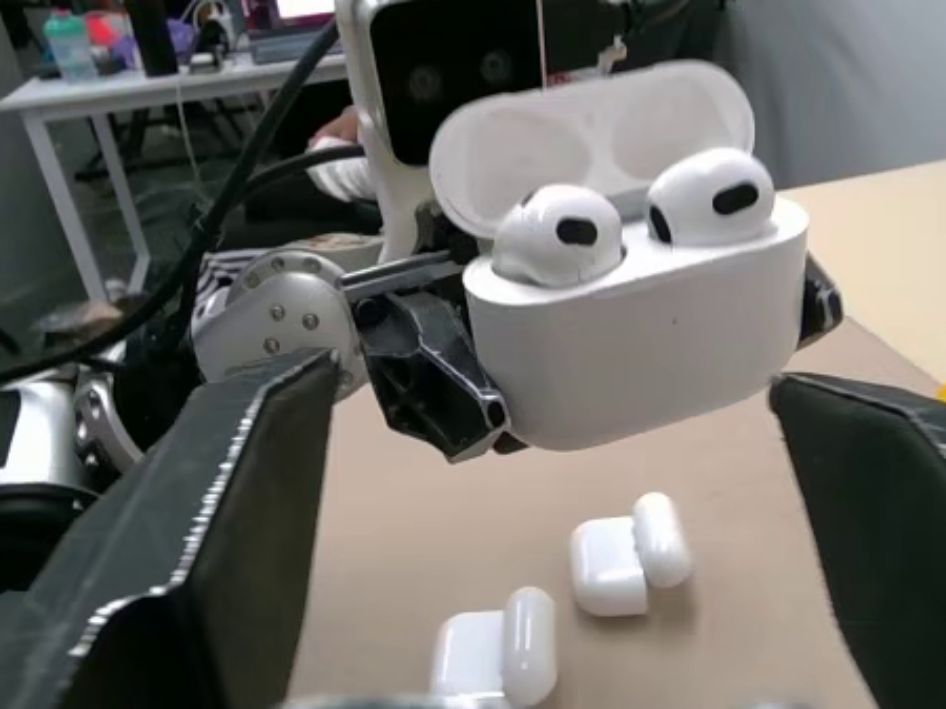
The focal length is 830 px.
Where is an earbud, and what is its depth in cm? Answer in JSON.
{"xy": [713, 200], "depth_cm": 12.8}
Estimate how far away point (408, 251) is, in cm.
22.0
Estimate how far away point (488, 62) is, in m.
0.207
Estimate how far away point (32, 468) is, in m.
0.302
